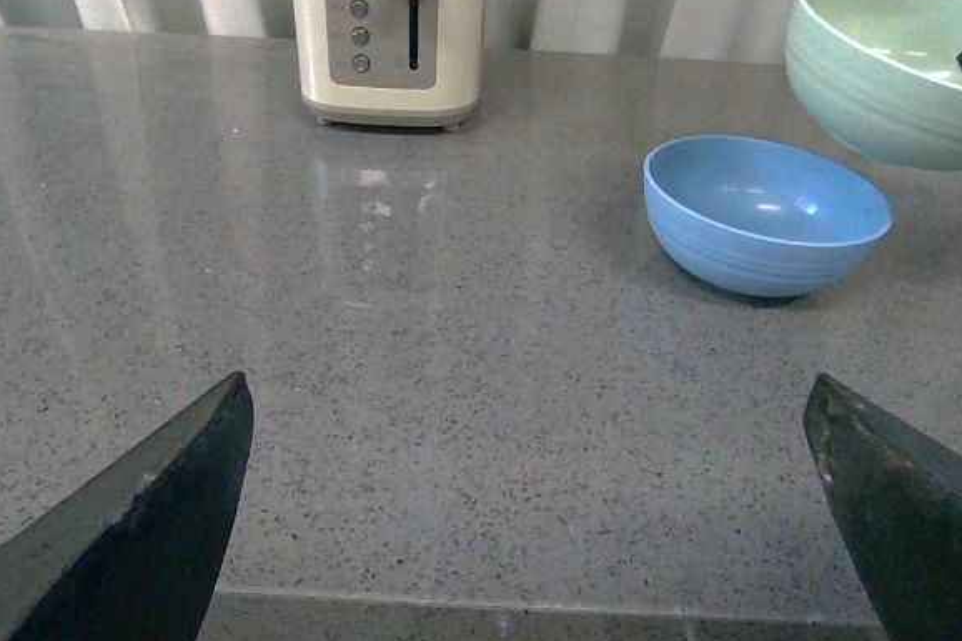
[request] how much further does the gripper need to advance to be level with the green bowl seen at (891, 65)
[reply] About 22.6 centimeters along the axis.
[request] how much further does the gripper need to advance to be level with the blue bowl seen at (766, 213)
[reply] About 30.9 centimeters along the axis.
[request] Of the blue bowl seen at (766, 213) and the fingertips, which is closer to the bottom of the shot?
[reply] The fingertips are nearer the bottom of the shot than the blue bowl seen at (766, 213).
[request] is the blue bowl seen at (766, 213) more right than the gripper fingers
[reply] Yep.
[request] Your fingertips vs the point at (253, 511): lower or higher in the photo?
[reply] In the photo, the fingertips appear higher than the point at (253, 511).
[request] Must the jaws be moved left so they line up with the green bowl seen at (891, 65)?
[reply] Nope.
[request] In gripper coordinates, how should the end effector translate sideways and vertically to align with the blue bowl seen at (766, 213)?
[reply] The gripper should go 19.1 centimeters to the right and 12.1 centimeters down.
